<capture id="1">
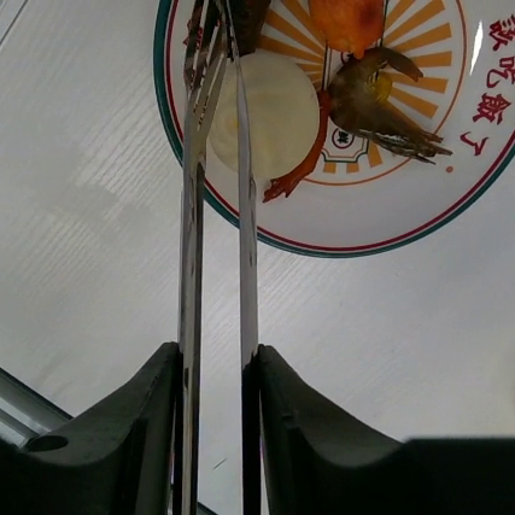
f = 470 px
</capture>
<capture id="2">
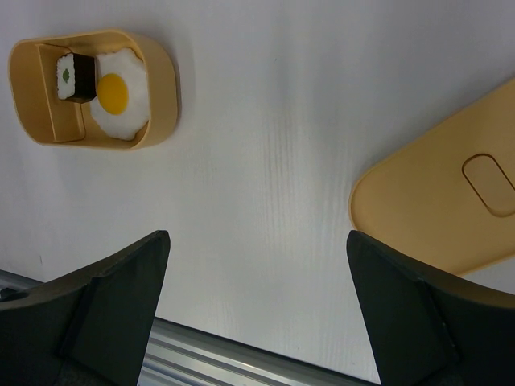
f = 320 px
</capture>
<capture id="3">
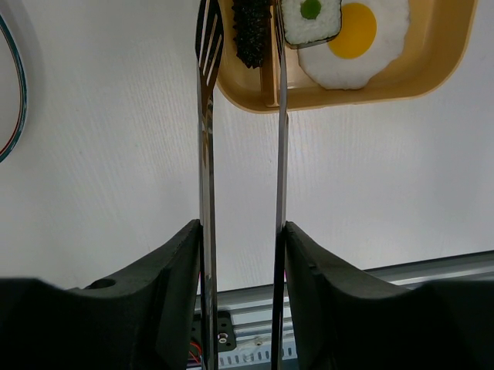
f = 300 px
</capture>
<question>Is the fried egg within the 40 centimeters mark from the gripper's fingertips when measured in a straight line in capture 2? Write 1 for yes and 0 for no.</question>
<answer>1</answer>
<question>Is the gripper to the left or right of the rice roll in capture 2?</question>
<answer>right</answer>
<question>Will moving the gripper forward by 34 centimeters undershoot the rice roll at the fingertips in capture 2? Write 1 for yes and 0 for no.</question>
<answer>0</answer>
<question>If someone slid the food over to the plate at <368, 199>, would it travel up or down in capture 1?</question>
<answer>down</answer>
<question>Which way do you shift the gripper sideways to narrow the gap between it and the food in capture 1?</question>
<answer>right</answer>
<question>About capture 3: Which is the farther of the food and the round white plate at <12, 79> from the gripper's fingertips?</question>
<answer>the round white plate</answer>
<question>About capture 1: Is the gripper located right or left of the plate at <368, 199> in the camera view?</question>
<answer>left</answer>
